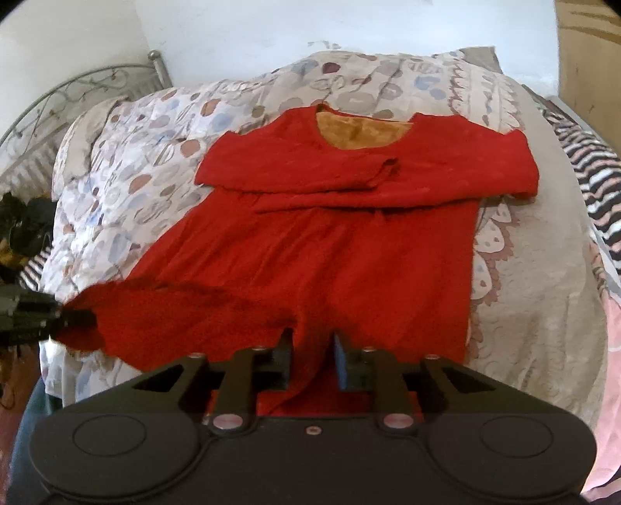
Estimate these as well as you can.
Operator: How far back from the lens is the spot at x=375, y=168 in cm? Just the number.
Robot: 29.0
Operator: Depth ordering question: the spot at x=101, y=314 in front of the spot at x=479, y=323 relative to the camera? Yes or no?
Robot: no
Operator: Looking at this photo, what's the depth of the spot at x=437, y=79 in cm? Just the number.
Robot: 44.4
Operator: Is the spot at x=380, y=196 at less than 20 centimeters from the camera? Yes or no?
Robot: no
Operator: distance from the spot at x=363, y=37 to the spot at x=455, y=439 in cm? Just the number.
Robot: 146.2
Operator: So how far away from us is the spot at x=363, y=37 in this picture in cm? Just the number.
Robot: 100.4
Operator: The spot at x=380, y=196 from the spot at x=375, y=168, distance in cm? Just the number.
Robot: 4.2
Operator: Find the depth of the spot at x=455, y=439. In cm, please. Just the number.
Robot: 4.6
